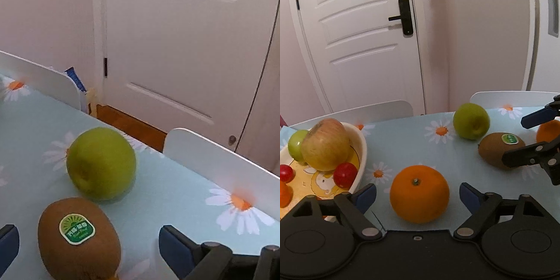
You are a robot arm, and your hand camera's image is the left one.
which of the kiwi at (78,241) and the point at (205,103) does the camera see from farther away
It's the point at (205,103).
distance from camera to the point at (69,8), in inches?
44.5 in or so.
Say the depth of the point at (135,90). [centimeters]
Approximately 141.5 cm.
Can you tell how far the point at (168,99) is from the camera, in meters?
It's about 1.333 m away.
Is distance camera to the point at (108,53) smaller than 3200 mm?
Yes.
